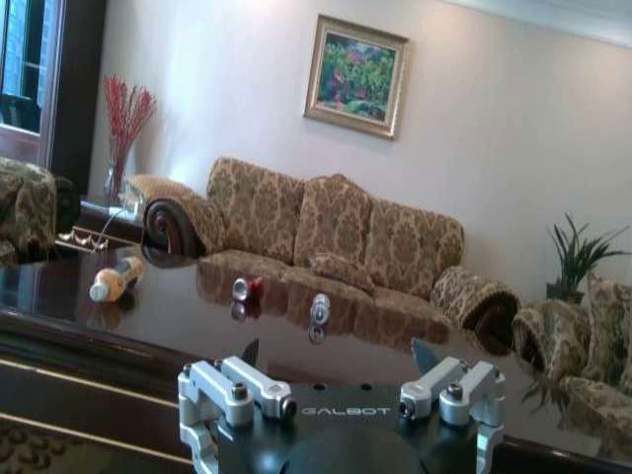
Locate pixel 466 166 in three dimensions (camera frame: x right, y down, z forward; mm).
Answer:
(1287, -477, 2773)

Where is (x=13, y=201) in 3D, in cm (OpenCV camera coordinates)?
(-126.7, -11.4, 131.1)

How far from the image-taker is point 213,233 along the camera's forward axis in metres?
2.210

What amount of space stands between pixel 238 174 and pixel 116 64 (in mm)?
1372

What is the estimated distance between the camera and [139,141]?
2.792 meters

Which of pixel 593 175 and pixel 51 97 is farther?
pixel 593 175

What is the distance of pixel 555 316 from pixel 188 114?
2857 millimetres

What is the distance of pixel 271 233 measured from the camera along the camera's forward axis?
2.456 meters

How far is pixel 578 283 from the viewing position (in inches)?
99.33

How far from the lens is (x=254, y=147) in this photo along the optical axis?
2796 mm

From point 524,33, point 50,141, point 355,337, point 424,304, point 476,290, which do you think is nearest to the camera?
point 355,337

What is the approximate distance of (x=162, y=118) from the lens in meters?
2.780

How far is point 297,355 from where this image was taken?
0.793 metres

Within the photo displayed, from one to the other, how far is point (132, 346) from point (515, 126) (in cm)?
308.9

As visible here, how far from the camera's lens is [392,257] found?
96.27 inches

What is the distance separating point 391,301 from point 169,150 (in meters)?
2.134

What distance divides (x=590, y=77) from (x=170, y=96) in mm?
3616

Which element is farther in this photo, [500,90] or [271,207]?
[500,90]

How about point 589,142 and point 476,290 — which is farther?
point 589,142

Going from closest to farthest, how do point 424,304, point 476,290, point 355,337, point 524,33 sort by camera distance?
point 355,337, point 476,290, point 424,304, point 524,33

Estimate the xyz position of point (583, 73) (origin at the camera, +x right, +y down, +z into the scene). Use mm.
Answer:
(2258, -1059, 2709)

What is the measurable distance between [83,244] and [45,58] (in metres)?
1.228

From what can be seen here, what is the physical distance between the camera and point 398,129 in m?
2.770
